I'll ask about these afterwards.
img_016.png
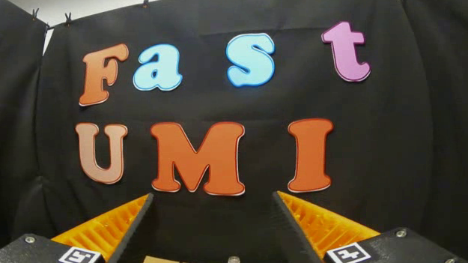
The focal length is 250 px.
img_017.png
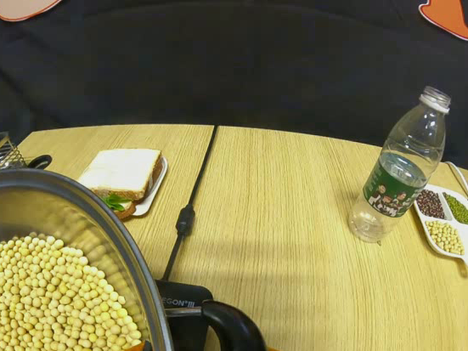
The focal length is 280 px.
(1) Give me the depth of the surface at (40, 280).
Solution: 145 millimetres
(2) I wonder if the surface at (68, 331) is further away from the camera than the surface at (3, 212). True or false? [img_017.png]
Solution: false
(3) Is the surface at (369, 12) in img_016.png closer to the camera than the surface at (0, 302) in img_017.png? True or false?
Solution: false
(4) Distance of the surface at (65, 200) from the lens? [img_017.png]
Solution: 147 millimetres
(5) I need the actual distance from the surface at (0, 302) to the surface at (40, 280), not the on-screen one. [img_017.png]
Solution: 43 millimetres
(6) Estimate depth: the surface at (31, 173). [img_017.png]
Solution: 145 millimetres
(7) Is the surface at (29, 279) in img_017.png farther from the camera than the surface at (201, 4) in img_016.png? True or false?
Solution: false
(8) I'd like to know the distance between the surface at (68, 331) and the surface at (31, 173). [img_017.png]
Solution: 123 millimetres
